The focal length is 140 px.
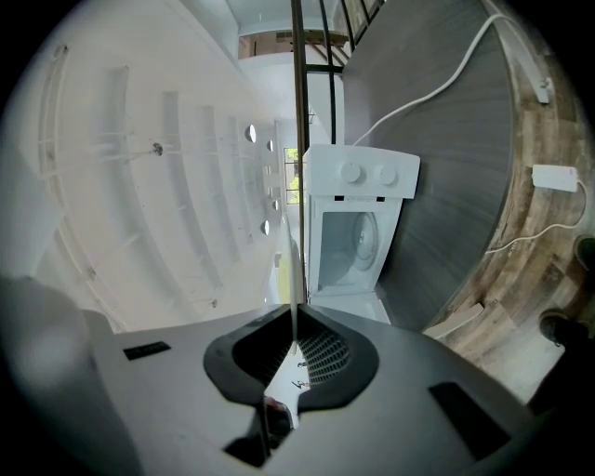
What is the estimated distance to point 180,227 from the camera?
113.10 inches

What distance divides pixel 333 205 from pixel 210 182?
4814mm

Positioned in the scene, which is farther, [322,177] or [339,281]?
[339,281]

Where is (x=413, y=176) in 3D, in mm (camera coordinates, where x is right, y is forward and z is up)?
(265, 253, 142)

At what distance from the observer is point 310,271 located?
40.4 cm

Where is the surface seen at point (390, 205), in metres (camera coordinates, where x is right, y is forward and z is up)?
(0.244, 0.326, 0.084)

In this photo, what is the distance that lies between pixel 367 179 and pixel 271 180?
24.315 feet

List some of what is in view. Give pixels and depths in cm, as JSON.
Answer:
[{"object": "empty microwave", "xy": [359, 195], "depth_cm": 28.5}]

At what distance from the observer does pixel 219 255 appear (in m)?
4.46

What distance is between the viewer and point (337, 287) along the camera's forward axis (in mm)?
471

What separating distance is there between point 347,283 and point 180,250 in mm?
3813

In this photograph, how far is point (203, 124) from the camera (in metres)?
3.04

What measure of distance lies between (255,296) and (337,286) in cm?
443.8

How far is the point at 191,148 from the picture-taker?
111.33 inches

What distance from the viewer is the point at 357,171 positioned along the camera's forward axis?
9.52 inches

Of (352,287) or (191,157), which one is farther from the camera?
(191,157)

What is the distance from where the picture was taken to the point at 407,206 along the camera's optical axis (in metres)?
0.32

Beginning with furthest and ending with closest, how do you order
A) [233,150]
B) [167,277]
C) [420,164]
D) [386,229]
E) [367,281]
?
[233,150] → [167,277] → [367,281] → [386,229] → [420,164]
